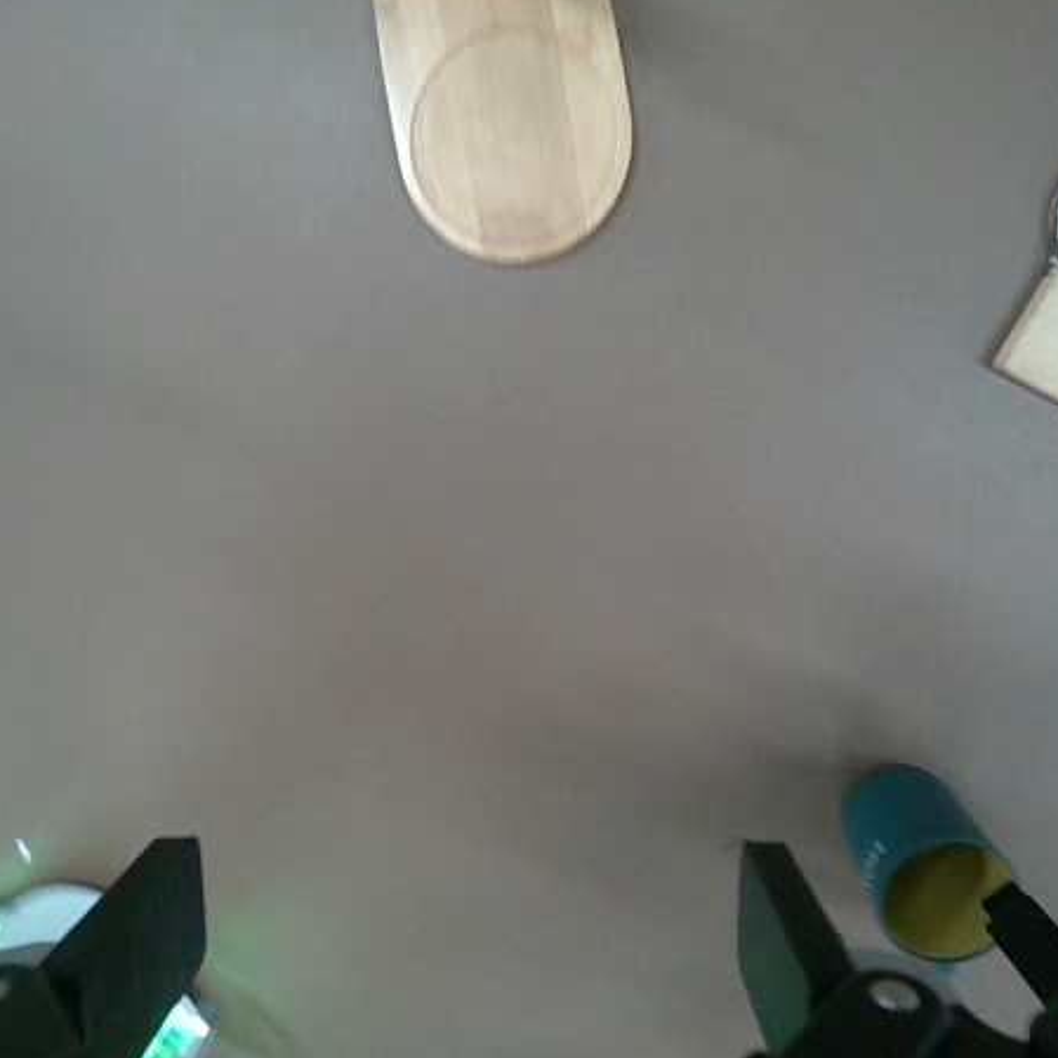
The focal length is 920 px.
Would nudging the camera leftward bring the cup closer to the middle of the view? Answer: no
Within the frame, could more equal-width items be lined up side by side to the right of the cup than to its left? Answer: no
